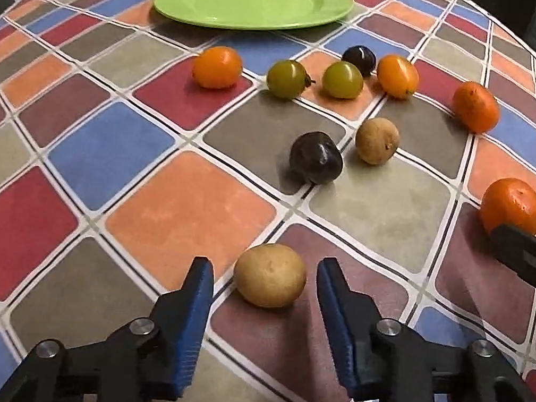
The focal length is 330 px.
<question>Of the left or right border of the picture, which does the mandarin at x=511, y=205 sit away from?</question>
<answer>left</answer>
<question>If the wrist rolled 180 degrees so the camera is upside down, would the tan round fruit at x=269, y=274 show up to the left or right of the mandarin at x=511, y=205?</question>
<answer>right</answer>
